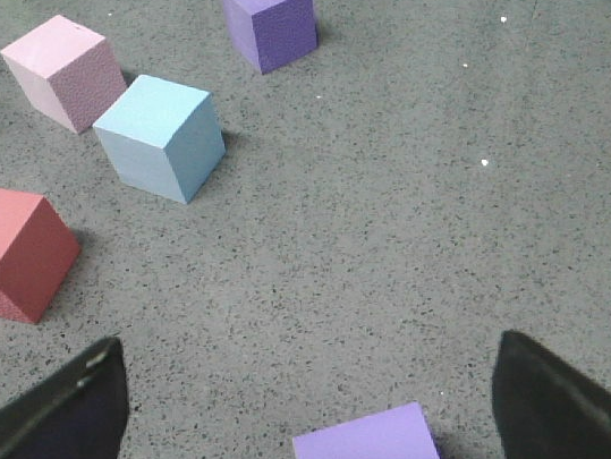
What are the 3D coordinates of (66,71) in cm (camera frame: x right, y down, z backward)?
(-18.4, -12.1, -43.3)

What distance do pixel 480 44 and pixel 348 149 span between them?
173mm

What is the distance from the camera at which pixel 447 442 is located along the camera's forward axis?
30.7 cm

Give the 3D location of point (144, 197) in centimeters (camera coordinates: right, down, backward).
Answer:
(-12.2, -2.4, -42.6)

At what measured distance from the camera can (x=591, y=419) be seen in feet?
0.27

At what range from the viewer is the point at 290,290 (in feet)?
1.21

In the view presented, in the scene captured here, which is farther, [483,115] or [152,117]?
[483,115]

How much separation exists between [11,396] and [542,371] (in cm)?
33.7

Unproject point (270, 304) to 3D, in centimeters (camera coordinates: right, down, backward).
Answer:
(-2.3, 4.9, -36.5)

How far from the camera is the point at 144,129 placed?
0.38 m

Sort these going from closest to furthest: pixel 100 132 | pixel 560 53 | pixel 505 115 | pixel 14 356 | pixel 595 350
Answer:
pixel 595 350
pixel 14 356
pixel 100 132
pixel 505 115
pixel 560 53

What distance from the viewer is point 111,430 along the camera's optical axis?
10.7cm

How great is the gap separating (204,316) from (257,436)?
85mm

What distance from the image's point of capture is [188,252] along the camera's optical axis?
39.4 centimetres

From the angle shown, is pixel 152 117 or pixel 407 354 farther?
pixel 152 117

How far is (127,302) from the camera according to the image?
374 mm

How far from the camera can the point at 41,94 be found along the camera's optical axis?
1.503 feet

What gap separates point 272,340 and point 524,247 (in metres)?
0.18

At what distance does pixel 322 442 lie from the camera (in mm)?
253

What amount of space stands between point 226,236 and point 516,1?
369 millimetres

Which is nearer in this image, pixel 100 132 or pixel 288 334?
pixel 288 334

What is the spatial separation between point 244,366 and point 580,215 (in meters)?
0.25

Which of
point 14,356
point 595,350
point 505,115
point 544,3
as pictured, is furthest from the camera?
point 544,3
